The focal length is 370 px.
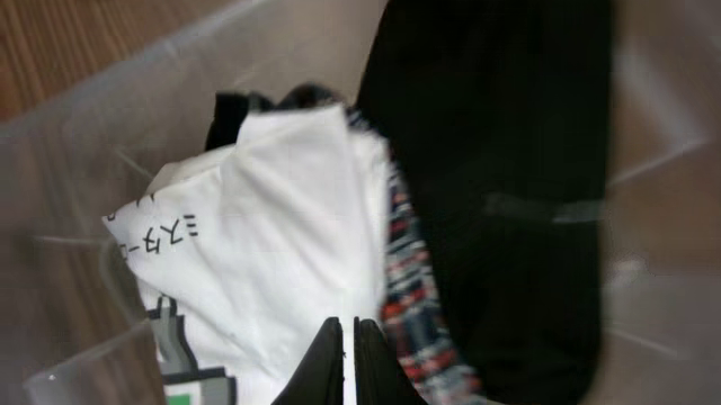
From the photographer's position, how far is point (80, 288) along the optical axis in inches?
10.39

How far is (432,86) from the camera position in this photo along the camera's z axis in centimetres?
20.7

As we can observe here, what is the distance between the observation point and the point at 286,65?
0.299m

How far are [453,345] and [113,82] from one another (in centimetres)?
31.8

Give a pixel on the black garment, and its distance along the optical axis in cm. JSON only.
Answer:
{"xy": [508, 169], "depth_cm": 22.1}

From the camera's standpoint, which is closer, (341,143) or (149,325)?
(341,143)

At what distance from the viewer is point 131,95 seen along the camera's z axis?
11.46 inches

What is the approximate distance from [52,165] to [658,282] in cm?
46.0

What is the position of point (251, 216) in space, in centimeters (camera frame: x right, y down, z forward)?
(-5.0, 0.7, 17.2)

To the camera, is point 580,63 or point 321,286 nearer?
point 321,286

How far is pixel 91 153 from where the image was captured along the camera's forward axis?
11.10 inches

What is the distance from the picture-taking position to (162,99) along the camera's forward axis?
29.1 cm

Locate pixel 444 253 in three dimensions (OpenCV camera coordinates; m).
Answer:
(0.055, 0.033, 0.230)

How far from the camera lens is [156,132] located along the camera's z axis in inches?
11.28

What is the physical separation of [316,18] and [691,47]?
280mm

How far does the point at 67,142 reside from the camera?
0.283m

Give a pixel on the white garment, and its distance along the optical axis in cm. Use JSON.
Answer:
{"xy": [282, 214], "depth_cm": 17.1}

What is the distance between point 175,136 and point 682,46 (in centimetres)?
38.1

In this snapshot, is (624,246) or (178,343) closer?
(178,343)
